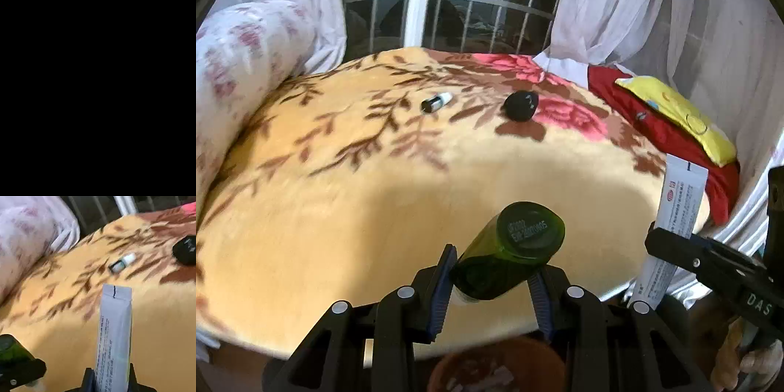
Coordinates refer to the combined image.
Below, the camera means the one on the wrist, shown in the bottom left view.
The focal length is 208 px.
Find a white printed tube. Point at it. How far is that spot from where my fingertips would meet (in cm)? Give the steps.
Where the fingertips would meet: pixel (111, 380), depth ≈ 12.9 cm
White printed tube: pixel (113, 358), depth ≈ 10.1 cm
Ahead = object depth - fingertip depth = 10.1 - 12.9 = -2.8 cm
Right of the fingertips ≈ 0.1 cm
Down from the fingertips ≈ -1.9 cm
Straight-line distance = sqrt(ahead^2 + right^2 + down^2) = sqrt((-2.8)^2 + 0.1^2 + (-1.9)^2) = 3.4 cm
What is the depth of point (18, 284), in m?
0.622
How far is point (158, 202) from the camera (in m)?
0.731
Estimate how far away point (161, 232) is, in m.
0.528
